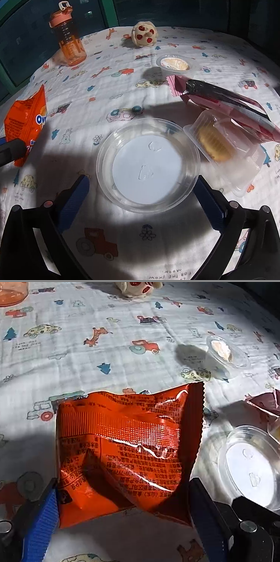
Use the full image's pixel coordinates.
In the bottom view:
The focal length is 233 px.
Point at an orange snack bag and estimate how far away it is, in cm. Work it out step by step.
Location: (128, 453)
Opposite edges: (56, 456), (196, 453)
Size in the image = √((196 − 56)² + (456 − 453)²) = 140 px
Actual size ≈ 7.0 cm
Depth = focal length × actual size / size in the image = 233 × 7.0 / 140 = 11.7 cm
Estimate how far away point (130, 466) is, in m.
0.10
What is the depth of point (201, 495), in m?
0.10
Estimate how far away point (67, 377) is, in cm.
23.7
